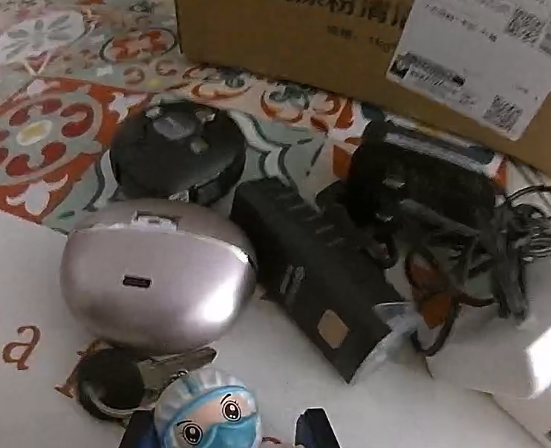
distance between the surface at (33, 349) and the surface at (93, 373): 3.1cm
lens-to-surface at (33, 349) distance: 13.6cm
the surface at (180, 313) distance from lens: 12.4cm
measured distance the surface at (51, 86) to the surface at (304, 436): 23.9cm
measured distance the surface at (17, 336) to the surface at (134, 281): 5.7cm
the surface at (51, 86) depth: 24.2cm
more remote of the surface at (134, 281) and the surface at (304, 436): the surface at (134, 281)
